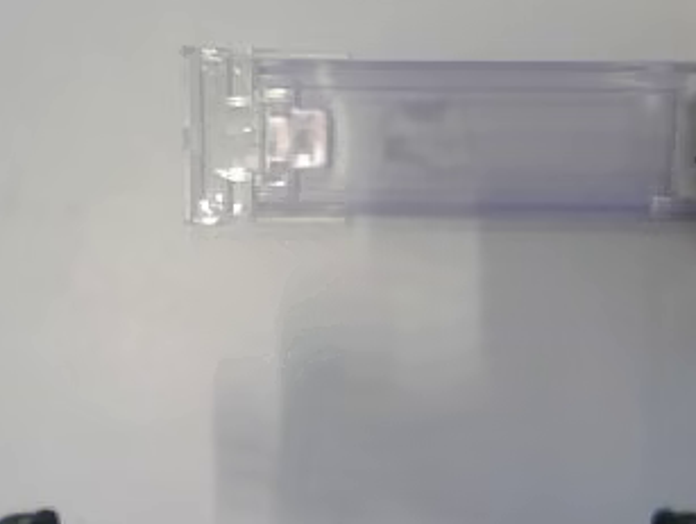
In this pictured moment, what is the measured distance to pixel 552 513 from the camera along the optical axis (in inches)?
9.88

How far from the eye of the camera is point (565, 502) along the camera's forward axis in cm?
25.1

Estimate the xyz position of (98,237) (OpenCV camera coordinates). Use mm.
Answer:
(-56, -6, 250)

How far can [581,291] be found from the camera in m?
0.249

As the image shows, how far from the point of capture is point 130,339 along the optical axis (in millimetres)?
250

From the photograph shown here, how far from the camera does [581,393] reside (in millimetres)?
250

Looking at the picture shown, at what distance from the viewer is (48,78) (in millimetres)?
248

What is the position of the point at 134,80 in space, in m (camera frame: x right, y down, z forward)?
(-0.047, -0.040, 0.248)

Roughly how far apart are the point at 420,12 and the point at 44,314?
0.108 meters

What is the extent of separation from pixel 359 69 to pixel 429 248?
43 millimetres

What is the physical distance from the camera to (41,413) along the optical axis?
25.1 cm

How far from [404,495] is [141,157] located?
9.6 cm

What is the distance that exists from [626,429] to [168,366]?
4.11 inches

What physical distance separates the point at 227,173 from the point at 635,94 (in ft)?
0.302

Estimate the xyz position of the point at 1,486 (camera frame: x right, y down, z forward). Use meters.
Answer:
(-0.079, 0.051, 0.252)

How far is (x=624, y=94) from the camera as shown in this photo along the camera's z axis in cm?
24.7

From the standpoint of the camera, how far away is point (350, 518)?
9.88 inches

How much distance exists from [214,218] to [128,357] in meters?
0.037
